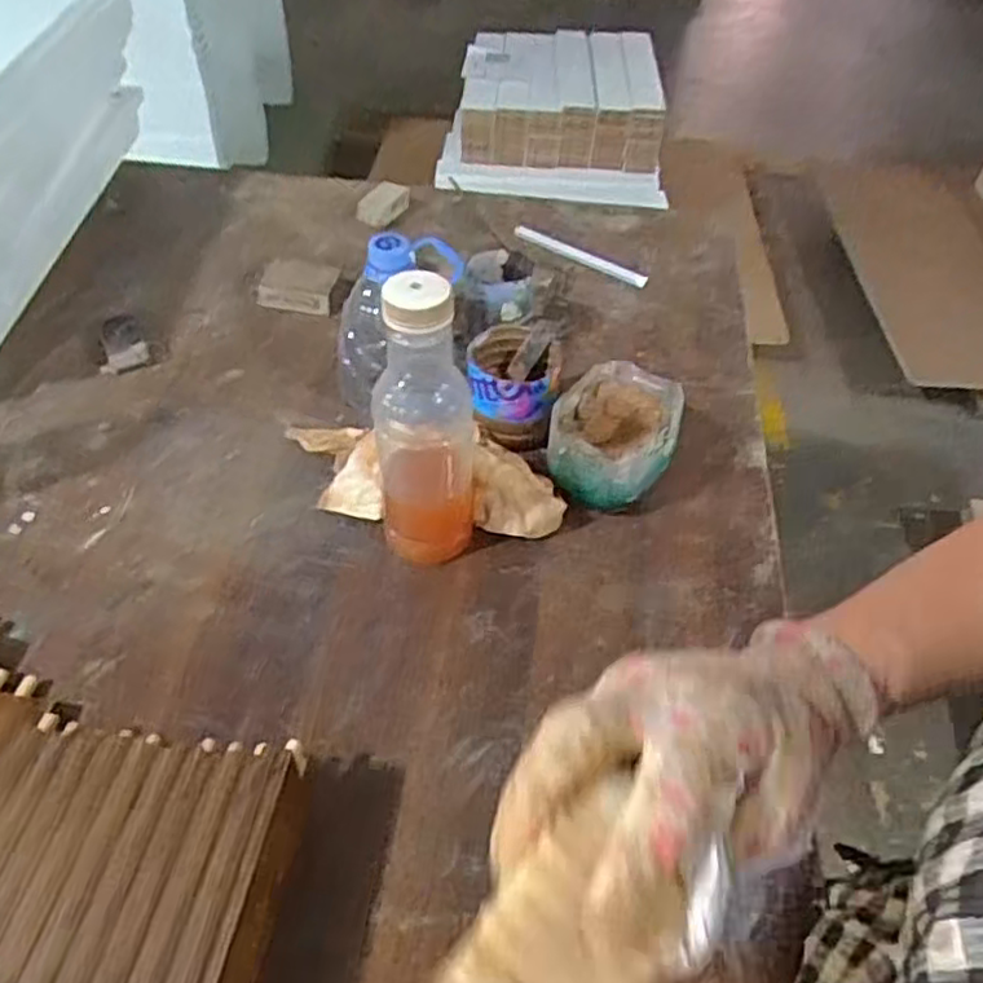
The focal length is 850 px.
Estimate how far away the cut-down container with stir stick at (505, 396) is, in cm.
68.0
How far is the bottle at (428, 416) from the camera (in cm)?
55.2
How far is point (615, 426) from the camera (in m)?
0.616
